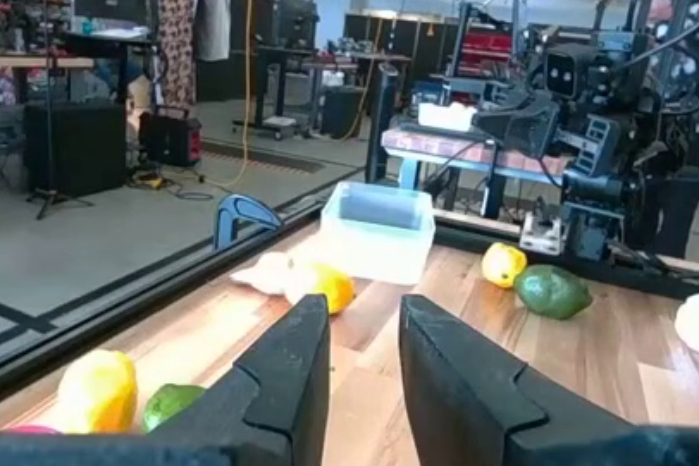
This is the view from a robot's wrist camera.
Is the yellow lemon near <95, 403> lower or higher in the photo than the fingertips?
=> Lower.
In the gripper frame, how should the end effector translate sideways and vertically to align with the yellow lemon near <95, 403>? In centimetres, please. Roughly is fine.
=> Left by 14 centimetres, down by 15 centimetres.
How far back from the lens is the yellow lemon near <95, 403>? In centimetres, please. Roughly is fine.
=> 32 centimetres.
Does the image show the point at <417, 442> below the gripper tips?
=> Yes.
